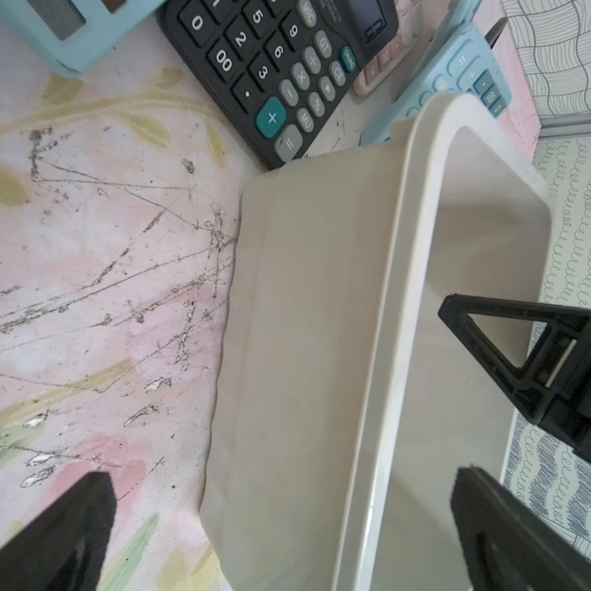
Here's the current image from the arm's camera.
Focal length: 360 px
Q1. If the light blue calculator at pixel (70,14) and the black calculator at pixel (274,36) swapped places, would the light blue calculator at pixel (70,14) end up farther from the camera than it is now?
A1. yes

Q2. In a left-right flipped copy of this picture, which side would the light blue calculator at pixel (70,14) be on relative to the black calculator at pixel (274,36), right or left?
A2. right

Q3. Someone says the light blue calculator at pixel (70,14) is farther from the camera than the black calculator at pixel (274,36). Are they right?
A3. no

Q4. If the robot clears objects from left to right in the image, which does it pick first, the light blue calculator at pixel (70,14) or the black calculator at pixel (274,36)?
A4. the light blue calculator

